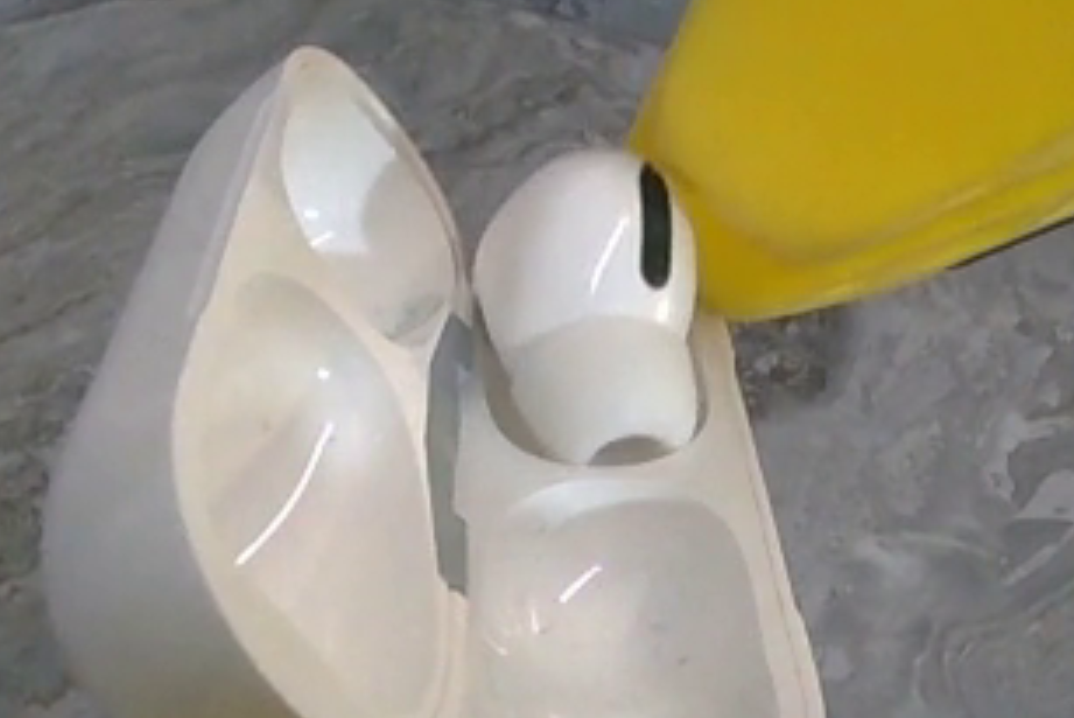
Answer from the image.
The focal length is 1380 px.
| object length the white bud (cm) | 2 |
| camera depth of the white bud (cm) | 9 |
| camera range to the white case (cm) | 8 |
